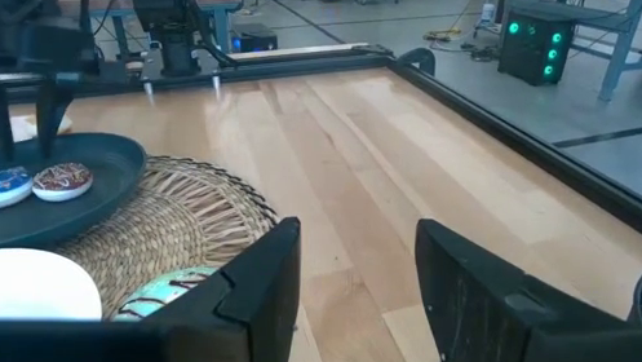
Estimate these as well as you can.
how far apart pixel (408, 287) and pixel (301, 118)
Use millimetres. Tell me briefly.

Measured in 3D, the distance from pixel (408, 287) to pixel (301, 118) is 334 millimetres.

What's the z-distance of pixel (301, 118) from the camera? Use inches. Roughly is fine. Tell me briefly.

Measured from the camera, pixel (301, 118) is 23 inches away.

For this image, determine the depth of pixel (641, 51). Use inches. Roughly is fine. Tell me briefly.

The distance from the camera to pixel (641, 51) is 108 inches.

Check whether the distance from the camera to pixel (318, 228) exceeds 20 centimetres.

Yes.

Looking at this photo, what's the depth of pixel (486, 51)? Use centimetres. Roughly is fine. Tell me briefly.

Along the camera's viewing axis, pixel (486, 51) is 321 centimetres out.

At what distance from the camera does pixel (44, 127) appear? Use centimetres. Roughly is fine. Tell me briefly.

Looking through the camera, pixel (44, 127) is about 40 centimetres away.

